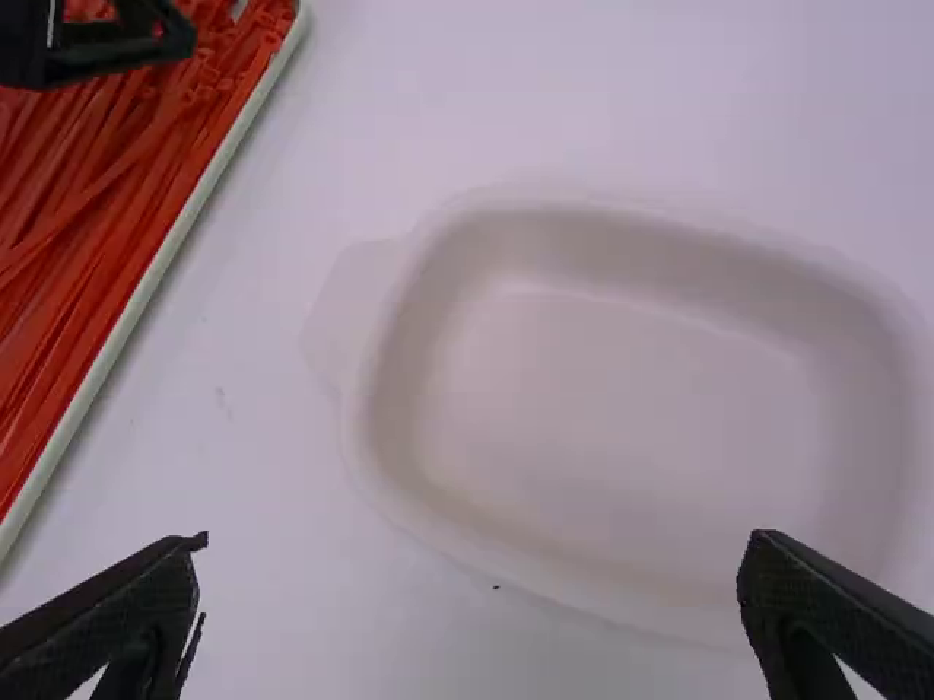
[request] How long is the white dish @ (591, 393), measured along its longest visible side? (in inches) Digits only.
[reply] 9.2
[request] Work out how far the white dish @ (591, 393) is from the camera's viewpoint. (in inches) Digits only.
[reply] 9.2
